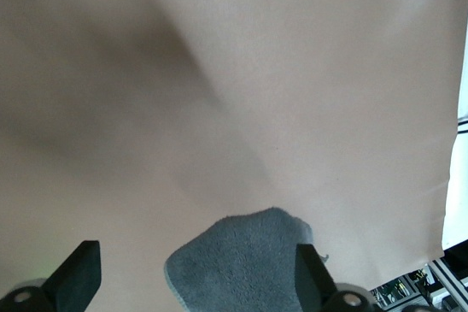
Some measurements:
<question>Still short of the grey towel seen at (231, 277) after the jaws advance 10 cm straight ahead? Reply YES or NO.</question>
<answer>NO</answer>
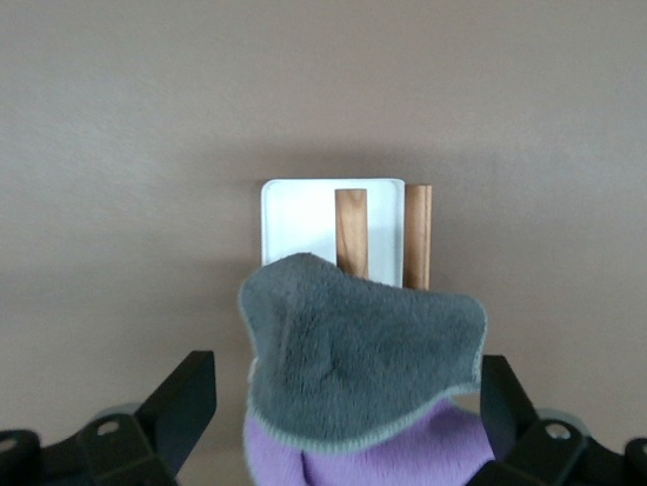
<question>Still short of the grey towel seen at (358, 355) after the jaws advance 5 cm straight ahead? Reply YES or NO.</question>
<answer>NO</answer>
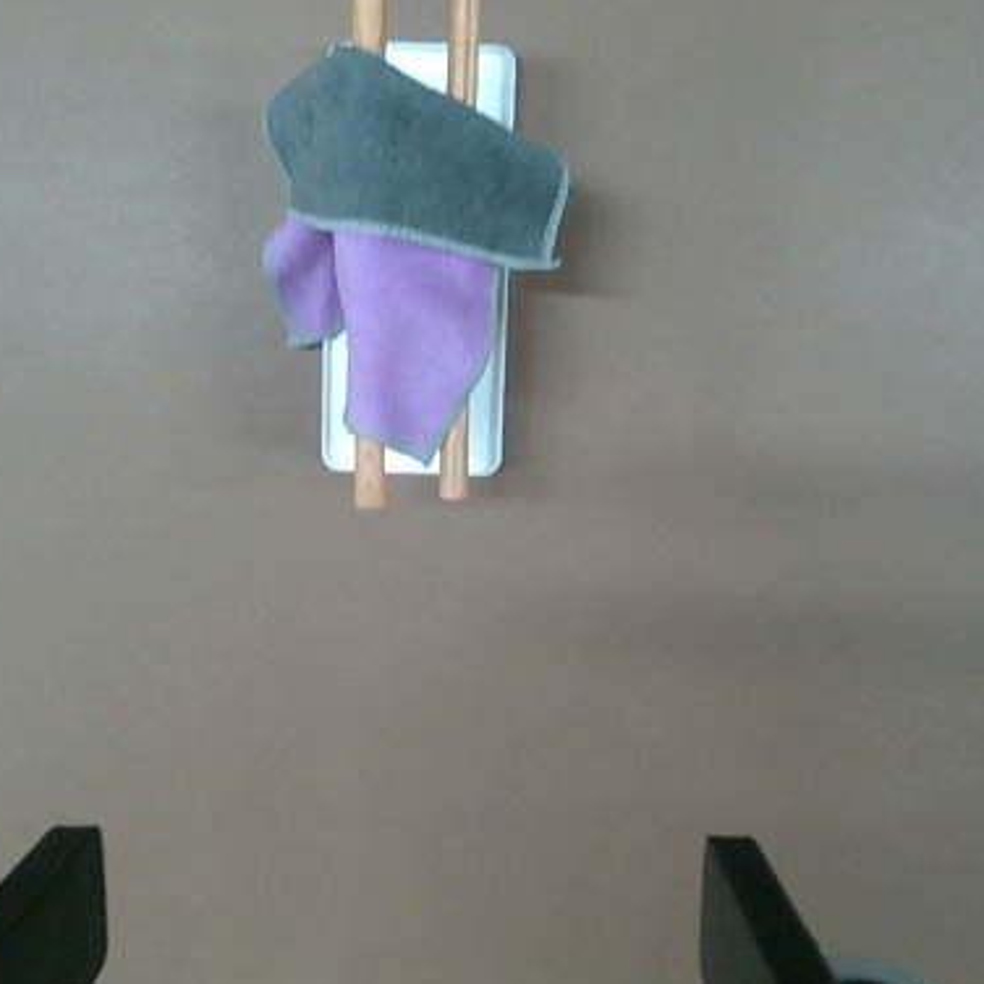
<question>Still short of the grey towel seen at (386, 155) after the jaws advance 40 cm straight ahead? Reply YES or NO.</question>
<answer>NO</answer>
